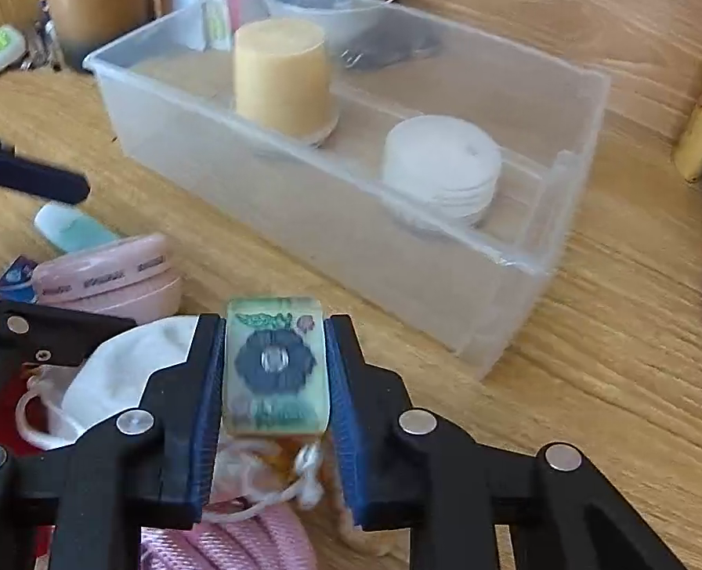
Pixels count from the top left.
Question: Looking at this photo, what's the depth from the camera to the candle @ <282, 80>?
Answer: Around 25 centimetres

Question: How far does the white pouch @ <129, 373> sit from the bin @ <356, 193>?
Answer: Around 10 centimetres

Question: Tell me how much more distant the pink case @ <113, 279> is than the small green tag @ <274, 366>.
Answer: Around 5 centimetres

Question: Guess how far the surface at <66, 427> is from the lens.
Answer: Around 13 centimetres

